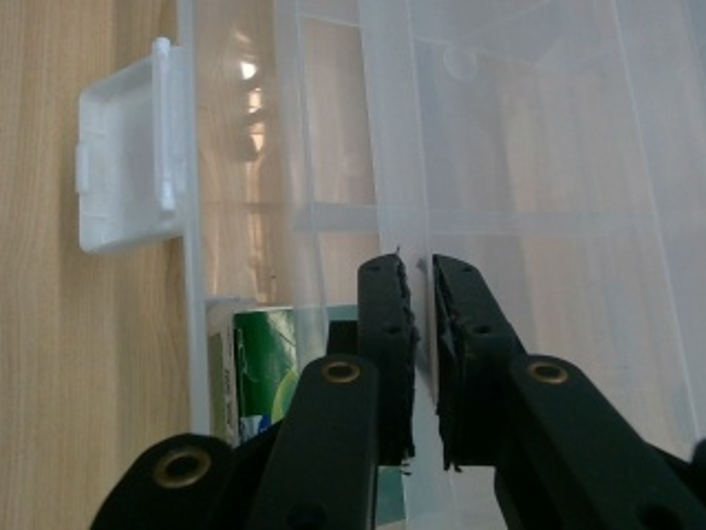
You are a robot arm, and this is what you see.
Looking through the camera, the latch located at (124, 166) is about 0.186 m away.
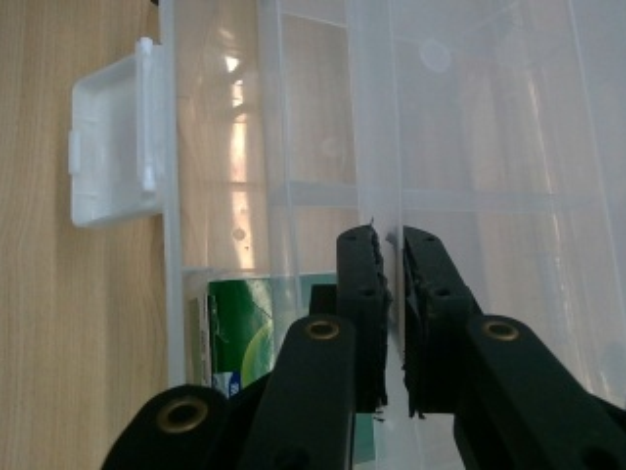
Looking through the camera, the point at (141, 28) is about 0.271 m away.
